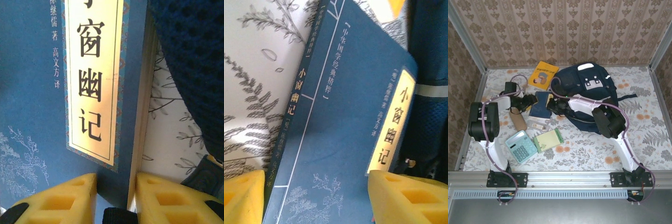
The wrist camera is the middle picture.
lateral correction for the book @ <351, 131> (metres; count right as positive):
0.02
